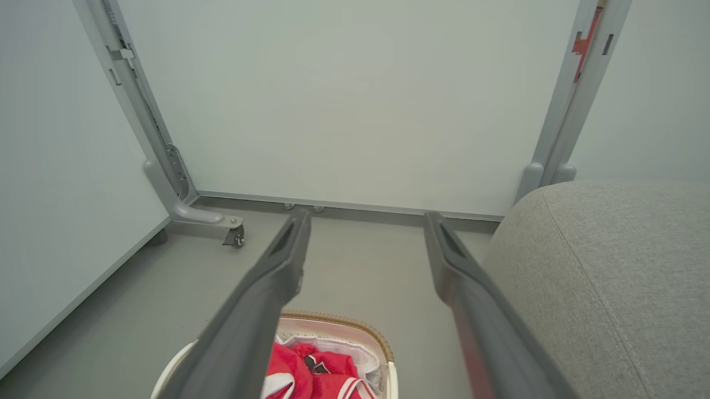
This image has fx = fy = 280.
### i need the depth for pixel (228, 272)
73.2 cm

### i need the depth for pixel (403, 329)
57.1 cm

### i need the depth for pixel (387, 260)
73.7 cm

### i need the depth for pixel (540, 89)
56.1 cm

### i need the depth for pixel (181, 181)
87.8 cm

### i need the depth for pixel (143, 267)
76.2 cm

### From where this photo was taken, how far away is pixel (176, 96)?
74.8 cm

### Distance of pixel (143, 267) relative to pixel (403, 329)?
72.4 cm

